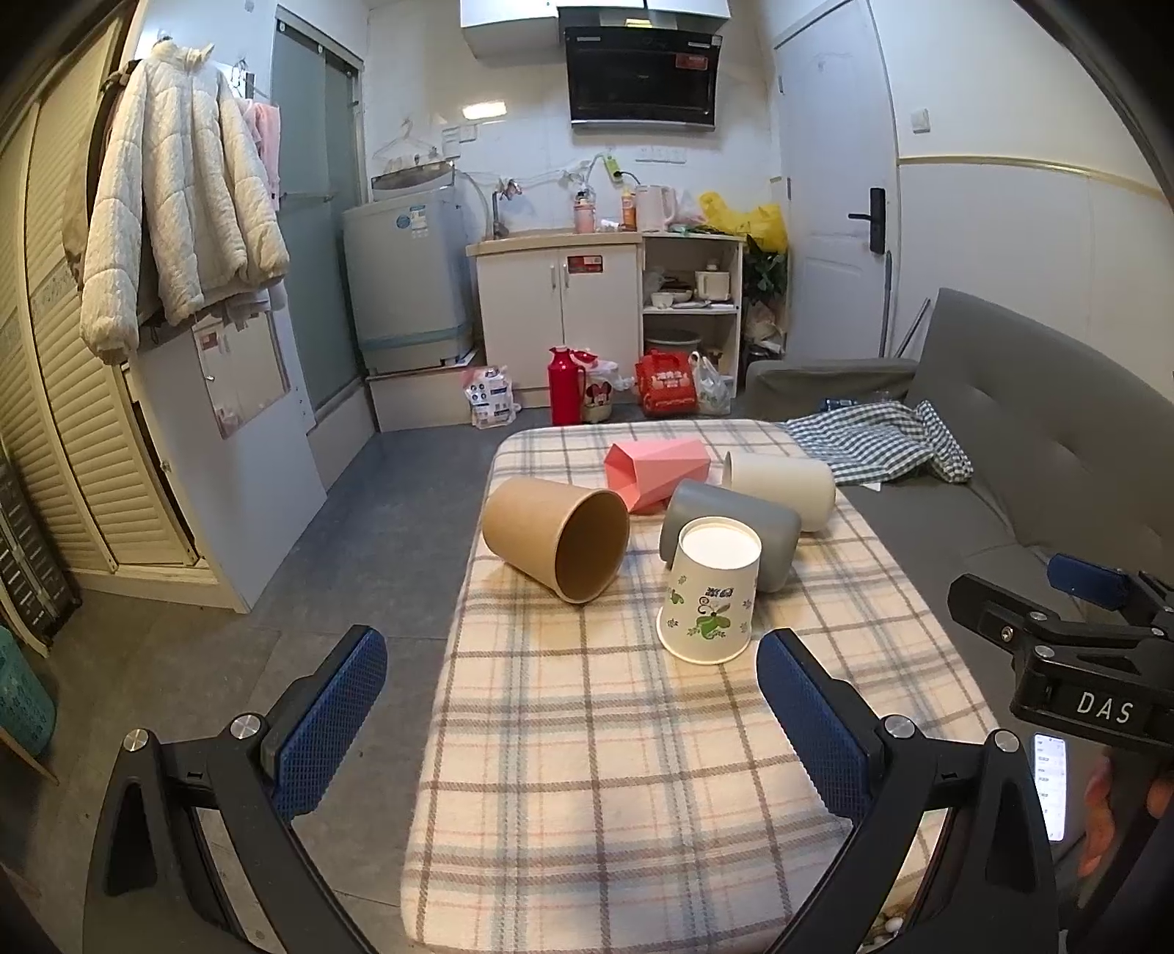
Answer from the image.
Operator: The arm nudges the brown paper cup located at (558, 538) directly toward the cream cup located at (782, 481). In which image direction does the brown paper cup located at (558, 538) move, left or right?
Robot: Right.
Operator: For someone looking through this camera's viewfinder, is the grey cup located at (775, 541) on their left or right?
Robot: Right.
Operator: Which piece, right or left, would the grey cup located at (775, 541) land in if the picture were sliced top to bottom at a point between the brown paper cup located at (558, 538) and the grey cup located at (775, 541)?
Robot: Right.
